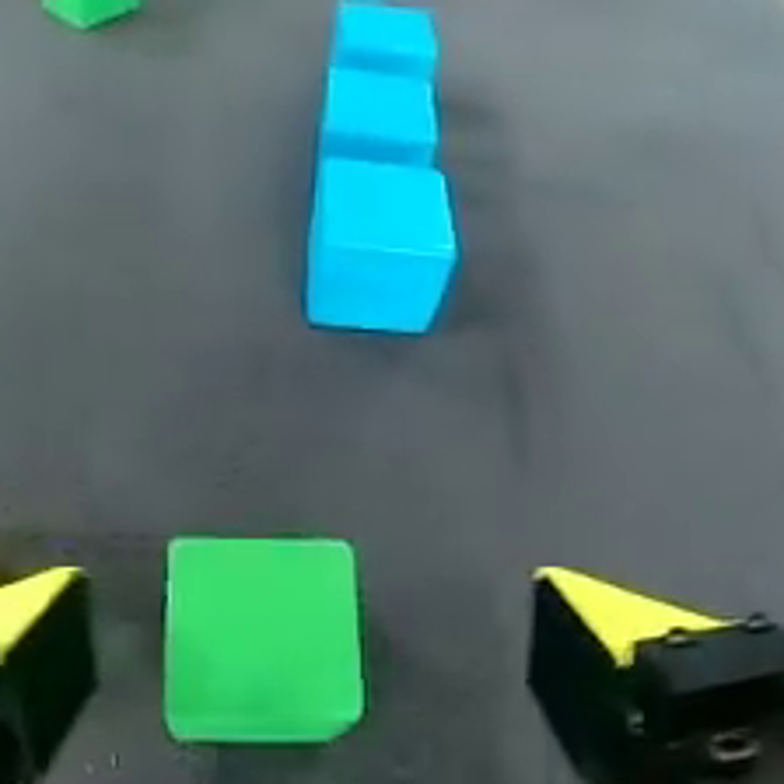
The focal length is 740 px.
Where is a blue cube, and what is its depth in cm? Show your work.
Position in the image: (379, 239)
Endpoints: (376, 331), (390, 167)
Apparent span = √((390 - 376)² + (331 - 167)²) = 165 px
Real span ≈ 3.9 cm
Depth = focal length × real span / apparent span = 740 × 3.9 / 165 = 17.5 cm
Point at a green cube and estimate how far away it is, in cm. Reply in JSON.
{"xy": [264, 614], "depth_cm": 10.1}
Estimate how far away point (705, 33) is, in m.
0.35
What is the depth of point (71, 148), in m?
0.21
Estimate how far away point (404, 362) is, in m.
0.18
